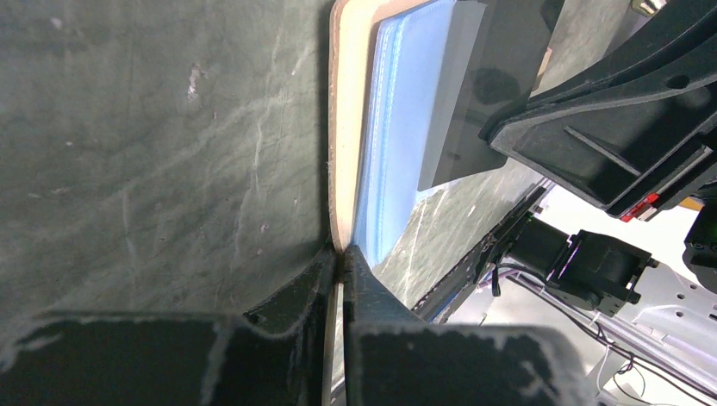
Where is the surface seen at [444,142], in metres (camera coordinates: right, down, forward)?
(0.039, -0.027, 0.168)

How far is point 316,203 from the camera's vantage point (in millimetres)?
128

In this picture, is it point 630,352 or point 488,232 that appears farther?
point 630,352

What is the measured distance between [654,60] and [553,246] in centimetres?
32.4

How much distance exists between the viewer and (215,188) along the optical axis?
0.301 feet

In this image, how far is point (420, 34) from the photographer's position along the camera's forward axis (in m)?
0.115

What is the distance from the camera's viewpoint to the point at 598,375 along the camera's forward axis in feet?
2.563

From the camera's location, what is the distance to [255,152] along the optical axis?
0.314 feet

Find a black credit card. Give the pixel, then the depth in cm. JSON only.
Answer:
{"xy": [476, 84], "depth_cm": 15.7}

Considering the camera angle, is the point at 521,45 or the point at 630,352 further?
the point at 630,352

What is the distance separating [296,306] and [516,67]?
0.150 m

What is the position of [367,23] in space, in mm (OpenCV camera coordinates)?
(2, -47, 98)

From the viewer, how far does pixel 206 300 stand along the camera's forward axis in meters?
0.109

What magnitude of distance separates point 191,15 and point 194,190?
0.038 m

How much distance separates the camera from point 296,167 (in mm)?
111

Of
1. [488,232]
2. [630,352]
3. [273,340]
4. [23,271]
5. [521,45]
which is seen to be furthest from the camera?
[630,352]

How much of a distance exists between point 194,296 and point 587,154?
187 mm

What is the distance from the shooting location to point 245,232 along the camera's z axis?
0.108 m
